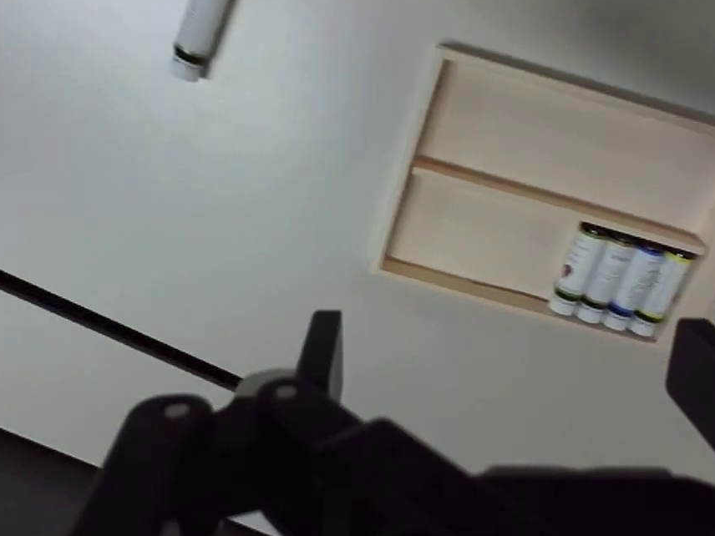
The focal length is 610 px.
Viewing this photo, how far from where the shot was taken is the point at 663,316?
0.500 metres

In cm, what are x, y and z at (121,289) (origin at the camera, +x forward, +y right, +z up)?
(54.5, -20.4, -1.8)

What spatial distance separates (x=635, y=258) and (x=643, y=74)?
14.0cm

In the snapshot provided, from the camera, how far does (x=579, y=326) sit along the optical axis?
506mm

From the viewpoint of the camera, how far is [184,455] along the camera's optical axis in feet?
0.322

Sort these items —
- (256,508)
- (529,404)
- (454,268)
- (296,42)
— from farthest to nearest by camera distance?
1. (529,404)
2. (454,268)
3. (296,42)
4. (256,508)

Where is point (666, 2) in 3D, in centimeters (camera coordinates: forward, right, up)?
(41.6, 21.6, 18.6)

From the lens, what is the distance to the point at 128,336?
0.572 metres

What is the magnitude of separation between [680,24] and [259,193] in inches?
13.23

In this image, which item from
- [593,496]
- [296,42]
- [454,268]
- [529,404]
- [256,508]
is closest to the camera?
[593,496]

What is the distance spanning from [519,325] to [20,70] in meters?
0.444

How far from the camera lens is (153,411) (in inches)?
4.26

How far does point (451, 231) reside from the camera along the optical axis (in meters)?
0.499

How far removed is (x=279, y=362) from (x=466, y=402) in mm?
180

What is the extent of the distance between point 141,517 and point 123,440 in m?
0.020

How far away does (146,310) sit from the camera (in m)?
0.554

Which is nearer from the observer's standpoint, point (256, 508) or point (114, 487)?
point (114, 487)

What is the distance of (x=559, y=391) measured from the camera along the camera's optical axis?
565mm

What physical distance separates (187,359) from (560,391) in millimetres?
348

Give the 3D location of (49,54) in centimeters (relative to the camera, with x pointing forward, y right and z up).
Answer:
(46.3, -22.4, 15.6)

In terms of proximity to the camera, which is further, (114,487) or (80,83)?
(80,83)

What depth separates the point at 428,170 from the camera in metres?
0.460

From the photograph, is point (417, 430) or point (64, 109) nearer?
point (64, 109)
